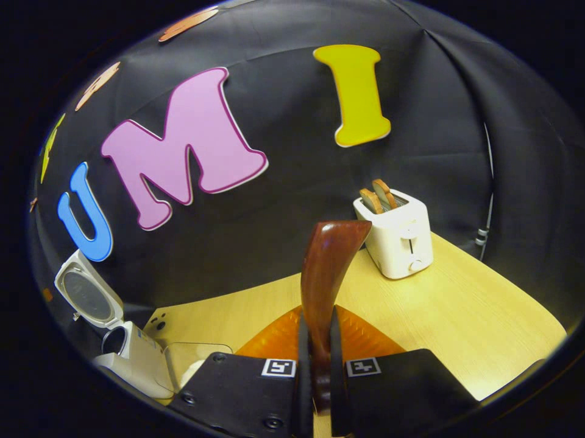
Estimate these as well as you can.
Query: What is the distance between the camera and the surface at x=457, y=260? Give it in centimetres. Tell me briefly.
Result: Relative to the camera, the surface at x=457, y=260 sits at a depth of 30.6 cm.
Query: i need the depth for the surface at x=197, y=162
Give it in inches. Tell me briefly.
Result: From the lens, the surface at x=197, y=162 is about 13.7 in away.
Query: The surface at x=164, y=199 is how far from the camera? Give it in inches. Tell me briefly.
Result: The distance from the camera to the surface at x=164, y=199 is 14.5 in.
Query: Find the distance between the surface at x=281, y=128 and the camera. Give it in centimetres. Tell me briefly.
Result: In camera coordinates, the surface at x=281, y=128 has a depth of 35.5 cm.
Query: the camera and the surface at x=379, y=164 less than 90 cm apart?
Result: yes
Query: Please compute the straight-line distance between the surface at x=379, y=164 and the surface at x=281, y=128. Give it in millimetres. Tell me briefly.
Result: A string stretched from the surface at x=379, y=164 to the surface at x=281, y=128 would measure 253 mm.
